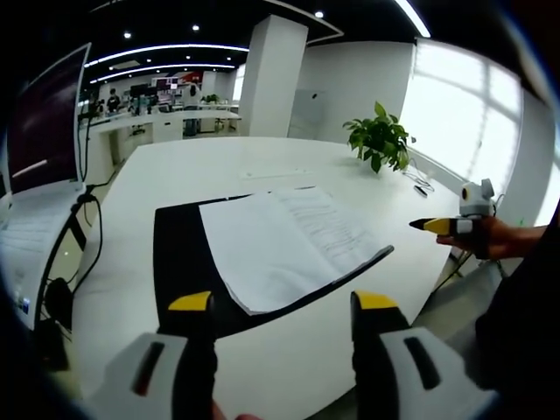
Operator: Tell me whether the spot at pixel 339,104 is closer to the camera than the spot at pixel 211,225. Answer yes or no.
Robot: no
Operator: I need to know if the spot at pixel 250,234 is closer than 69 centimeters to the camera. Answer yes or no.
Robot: yes
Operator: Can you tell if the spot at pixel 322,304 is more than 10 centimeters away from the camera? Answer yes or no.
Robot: yes
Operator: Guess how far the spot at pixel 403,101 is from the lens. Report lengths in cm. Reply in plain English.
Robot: The spot at pixel 403,101 sits 178.3 centimeters from the camera.
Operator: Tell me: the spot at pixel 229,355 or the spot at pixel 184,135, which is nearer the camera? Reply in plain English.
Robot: The nearer to the camera, of the spot at pixel 229,355 and the spot at pixel 184,135, is the spot at pixel 229,355.
